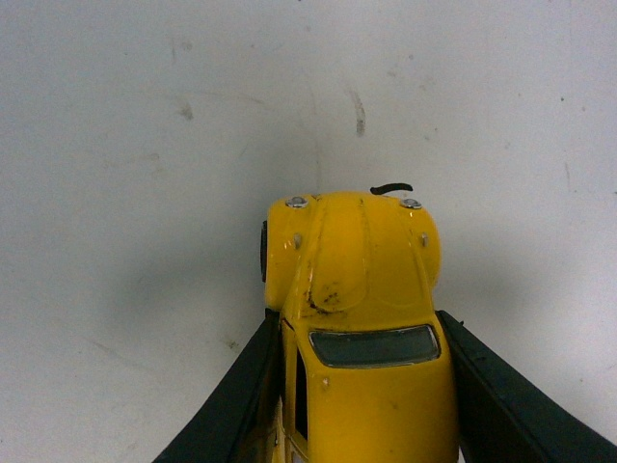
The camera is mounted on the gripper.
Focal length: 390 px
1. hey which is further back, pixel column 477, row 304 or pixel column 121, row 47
As for pixel column 477, row 304 and pixel column 121, row 47, the farther away is pixel column 477, row 304.
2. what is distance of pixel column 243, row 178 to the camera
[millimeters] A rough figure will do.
The camera's distance to pixel column 243, row 178 comes out to 114mm.
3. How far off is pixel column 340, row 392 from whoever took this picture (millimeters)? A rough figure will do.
The depth of pixel column 340, row 392 is 73mm.
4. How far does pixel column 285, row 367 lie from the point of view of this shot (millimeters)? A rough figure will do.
From the lens, pixel column 285, row 367 is about 83mm away.
